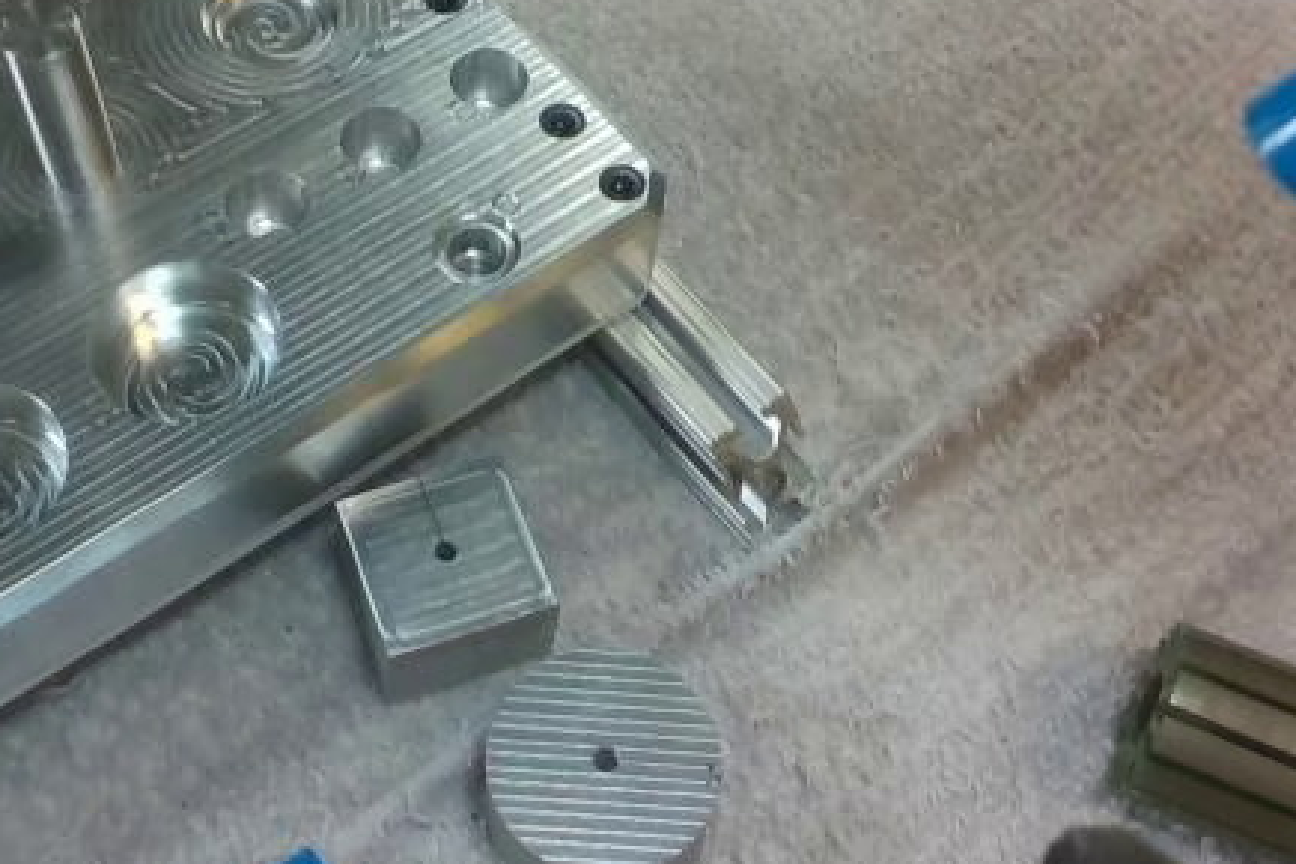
**Can the hand, opened 0.02 m, get around the block @ (x=445, y=579)?**
No.

**What is the distance between the camera and the block @ (x=445, y=579)? Reply in plain English.**
Seen from the camera, the block @ (x=445, y=579) lies at a depth of 0.391 m.

